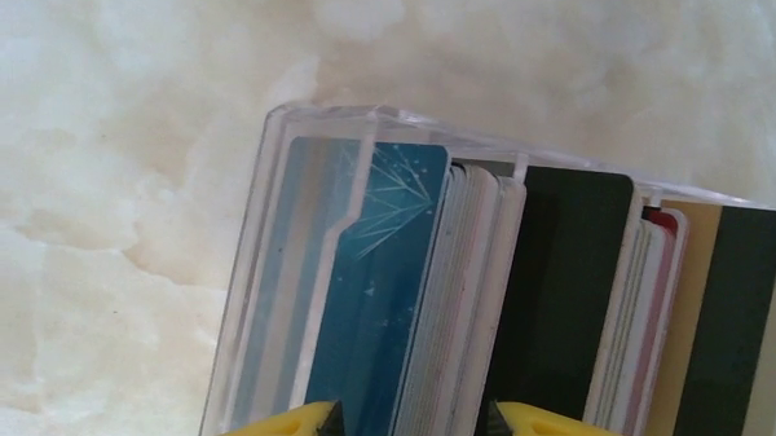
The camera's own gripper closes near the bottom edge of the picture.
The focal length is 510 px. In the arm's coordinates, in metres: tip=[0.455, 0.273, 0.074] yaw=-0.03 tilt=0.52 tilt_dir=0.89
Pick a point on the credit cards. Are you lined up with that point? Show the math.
Credit cards: at (374, 307)
Where the gripper would land: (417, 426)
Gap right in the picture ≈ -0.007 m
Gap up in the picture ≈ 0.022 m
Picture right, in the arm's axes = (cos(yaw), sin(yaw)) = (cos(-0.03), sin(-0.03)) = (1.000, -0.030)
Picture up, in the arm's axes = (-sin(yaw), cos(yaw)) = (0.030, 1.000)
Move = gap right × picture right + gap up × picture up = -0.007 × (1.000, -0.030) + 0.022 × (0.030, 1.000) = (-0.006, 0.022) m
New position = tip + move = (0.455, 0.273) + (-0.006, 0.022) = (0.449, 0.295) m
Length of the move = √((-0.006)² + 0.022²) = 0.023 m
Lined up (within 0.02 m)? 0.023 ≥ 0.02, so no
